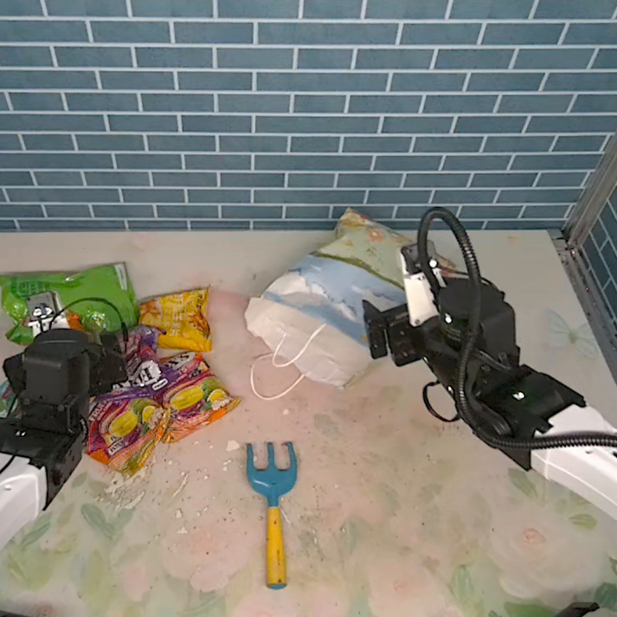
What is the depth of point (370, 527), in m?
0.879
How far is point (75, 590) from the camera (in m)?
0.827
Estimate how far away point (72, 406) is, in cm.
67.7
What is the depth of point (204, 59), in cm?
100.5
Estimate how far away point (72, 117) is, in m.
1.089
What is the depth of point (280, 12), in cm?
94.6
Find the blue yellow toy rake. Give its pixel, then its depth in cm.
(273, 482), 89.8 cm
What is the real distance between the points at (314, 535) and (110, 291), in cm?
52.2
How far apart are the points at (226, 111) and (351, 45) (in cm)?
23.2
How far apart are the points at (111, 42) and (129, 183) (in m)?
0.283
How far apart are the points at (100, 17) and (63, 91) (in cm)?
15.3
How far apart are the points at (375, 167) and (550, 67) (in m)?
0.318
